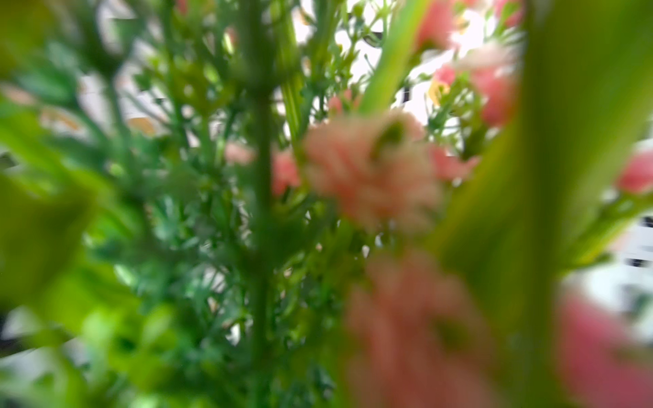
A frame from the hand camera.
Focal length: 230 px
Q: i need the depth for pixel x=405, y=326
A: about 5.1 cm
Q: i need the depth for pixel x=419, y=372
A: about 8.6 cm
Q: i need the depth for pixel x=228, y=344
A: about 7.9 cm
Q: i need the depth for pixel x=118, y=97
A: about 6.5 cm
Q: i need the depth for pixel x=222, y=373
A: about 7.4 cm
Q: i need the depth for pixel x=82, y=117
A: about 6.4 cm
